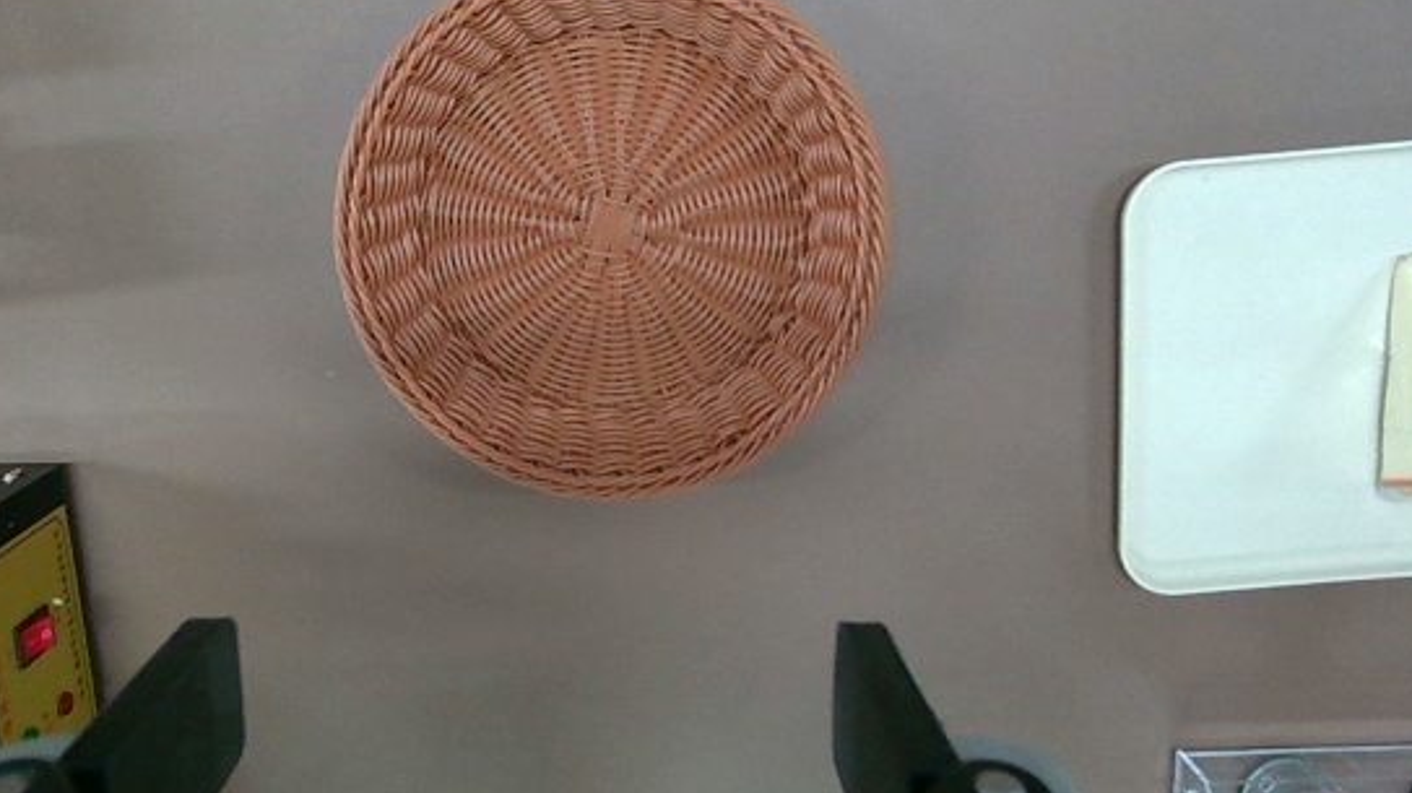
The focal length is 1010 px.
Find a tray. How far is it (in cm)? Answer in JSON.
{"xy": [1239, 378], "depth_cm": 59.6}
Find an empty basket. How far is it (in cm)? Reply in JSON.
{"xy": [609, 219], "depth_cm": 57.4}
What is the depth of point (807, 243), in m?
0.567
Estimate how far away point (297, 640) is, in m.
0.647
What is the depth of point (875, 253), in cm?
53.0
